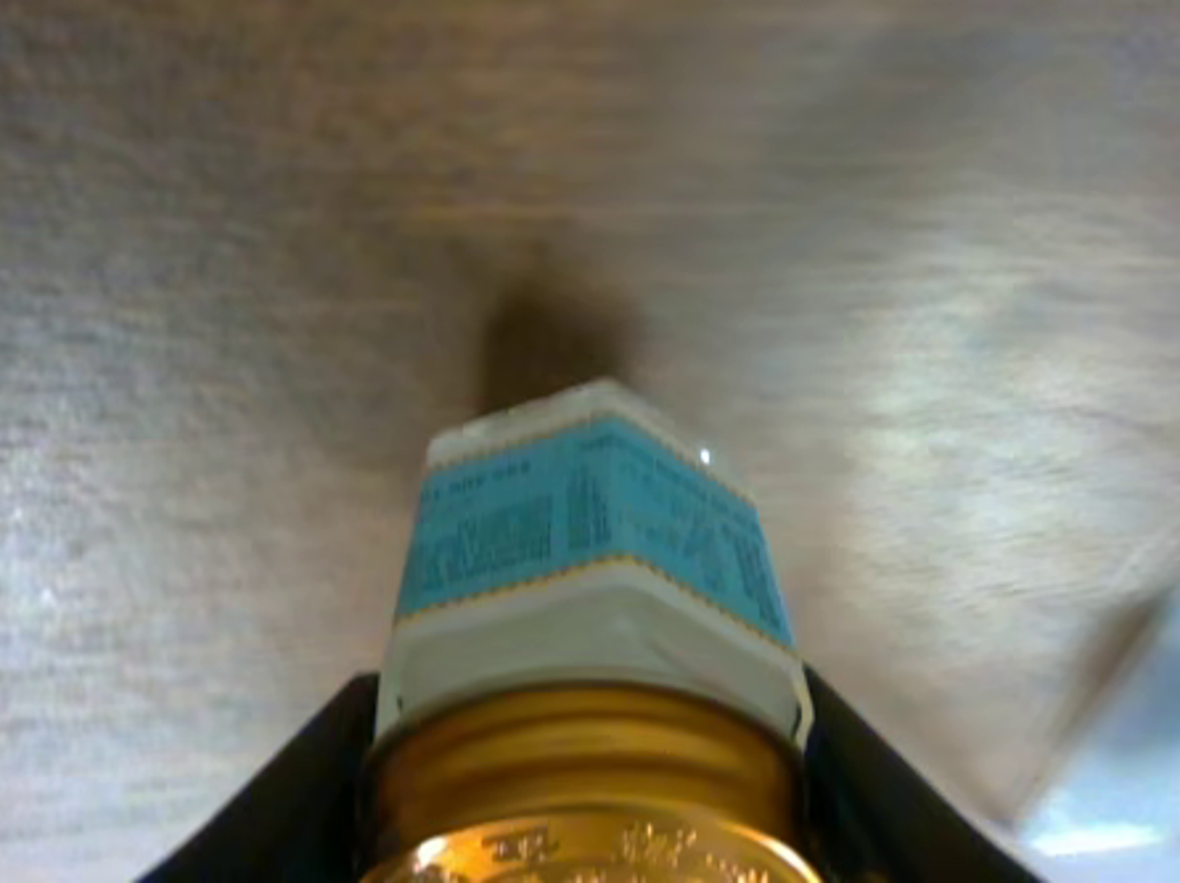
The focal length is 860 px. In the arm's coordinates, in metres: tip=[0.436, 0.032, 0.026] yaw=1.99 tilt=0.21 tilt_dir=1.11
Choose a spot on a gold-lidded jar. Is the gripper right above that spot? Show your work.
Gold-lidded jar: at (556, 781)
Going straight down, the gripper lands at: (555, 495)
Offset right in the image ~ -0.004 m
Offset up in the image ~ 0.023 m (measured parallel to the ground, though from here the point appears below the landing spot)
Image right, in the arm's axes = (cos(yaw), sin(yaw)) = (cos(1.99), sin(1.99)) = (-0.407, 0.913)
Image up, in the arm's axes = (-sin(yaw), cos(yaw)) = (-0.913, -0.407)
Move = offset right * image right + offset up * image up = -0.004 * (-0.407, 0.913) + 0.023 * (-0.913, -0.407) = (-0.019, -0.013) m
Target = tip + move = (0.436, 0.032) + (-0.019, -0.013) = (0.417, 0.019) m
Distance to move = sqrt((-0.019)**2 + (-0.013)**2) = 0.023 m
Lined up (within 0.02 m)? 0.023 >= 0.02, so no
